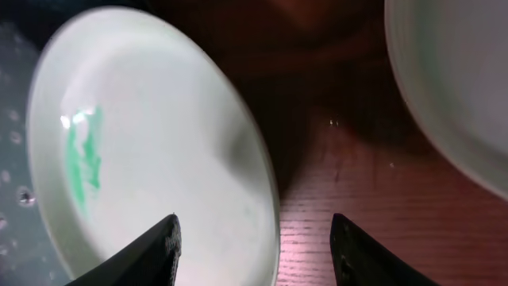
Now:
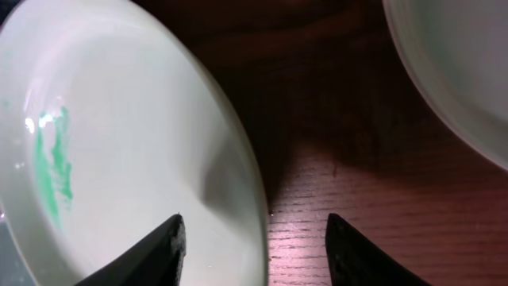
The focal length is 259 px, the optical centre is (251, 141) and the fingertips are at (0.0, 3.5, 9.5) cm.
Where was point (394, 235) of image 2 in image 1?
[385, 237]
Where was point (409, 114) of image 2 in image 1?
[404, 131]
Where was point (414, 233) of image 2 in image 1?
[403, 235]
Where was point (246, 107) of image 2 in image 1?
[262, 117]
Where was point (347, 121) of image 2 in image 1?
[350, 134]
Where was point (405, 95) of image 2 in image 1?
[402, 114]
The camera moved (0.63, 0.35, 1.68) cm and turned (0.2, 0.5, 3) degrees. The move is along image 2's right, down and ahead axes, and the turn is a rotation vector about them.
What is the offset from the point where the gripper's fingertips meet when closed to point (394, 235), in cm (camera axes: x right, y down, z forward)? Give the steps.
In image 1: (385, 237)
Lens distortion: small
Without the rotation = (385, 237) rotated by (-0.2, -0.5, -3) degrees = (387, 231)
Disparity in x = 387 - 394 = -7 px, too small to triangulate
Depth ≈ 12.1 cm
Right of the camera = (x - centre x) * depth / focal length = (394 - 251) * 12.1 / 259 = 6.7 cm
Down from the camera = (y - centre y) * depth / focal length = (235 - 141) * 12.1 / 259 = 4.4 cm
From the fingertips = (right, down, depth) - fingertips = (6.7, 4.4, 12.1) - (0.0, 3.5, 9.5) = (6.7, 0.9, 2.6) cm
Is that point where the fingertips would close? no
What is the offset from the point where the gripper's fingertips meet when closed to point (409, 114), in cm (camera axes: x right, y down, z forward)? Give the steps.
In image 1: (404, 131)
Lens distortion: small
Without the rotation = (404, 131) rotated by (-0.2, -0.5, -3) degrees = (400, 124)
Disparity in y = 124 - 114 = 10 px
Pixels from centre = 124 - 141 = -17 px
Depth = (focal length * move down - pixels from centre * move ahead) / disparity = (259 * 0.35 - (-17) * 1.68) / 10 = (90.65 - (-28.56)) / 10 = 119.21 / 10 = 11.9 cm
Right of the camera = (x - centre x) * depth / focal length = (409 - 251) * 11.9 / 259 = 7.3 cm
Down from the camera = (y - centre y) * depth / focal length = (114 - 141) * 11.9 / 259 = -1.2 cm
From the fingertips = (right, down, depth) - fingertips = (7.3, -1.2, 11.9) - (0.0, 3.5, 9.5) = (7.3, -4.7, 2.4) cm
Is that point where the fingertips would close? no
